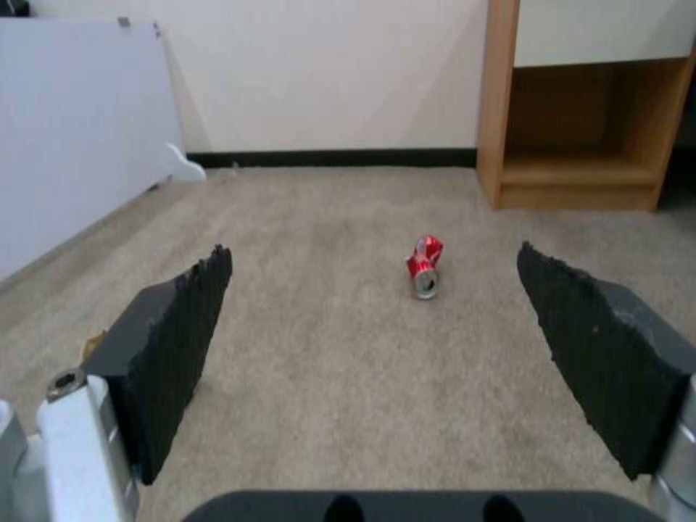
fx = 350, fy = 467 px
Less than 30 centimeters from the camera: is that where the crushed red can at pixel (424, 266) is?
No.
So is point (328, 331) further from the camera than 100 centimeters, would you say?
No.
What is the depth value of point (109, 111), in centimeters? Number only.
105.2
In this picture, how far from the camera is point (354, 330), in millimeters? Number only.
631
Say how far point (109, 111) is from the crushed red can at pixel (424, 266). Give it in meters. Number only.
1.007
